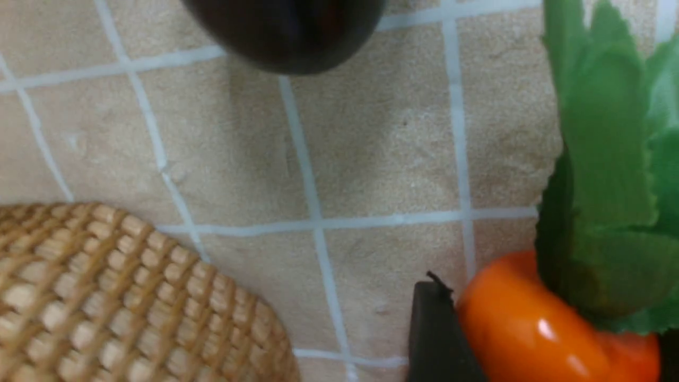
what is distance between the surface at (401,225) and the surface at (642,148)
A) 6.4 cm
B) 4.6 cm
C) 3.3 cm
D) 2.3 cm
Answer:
A)
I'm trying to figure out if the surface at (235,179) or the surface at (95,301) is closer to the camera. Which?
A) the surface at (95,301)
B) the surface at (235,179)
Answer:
A)
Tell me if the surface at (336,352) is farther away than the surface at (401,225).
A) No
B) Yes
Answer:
B)
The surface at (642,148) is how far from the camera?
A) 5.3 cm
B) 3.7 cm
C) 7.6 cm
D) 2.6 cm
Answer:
C)
